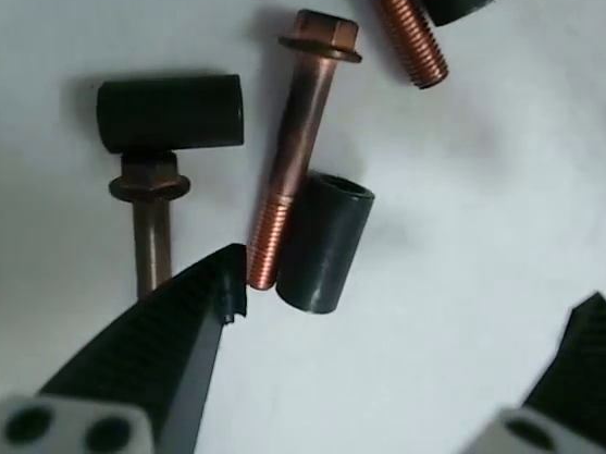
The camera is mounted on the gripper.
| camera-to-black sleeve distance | 5 inches |
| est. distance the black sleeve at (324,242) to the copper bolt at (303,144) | 1 inch |
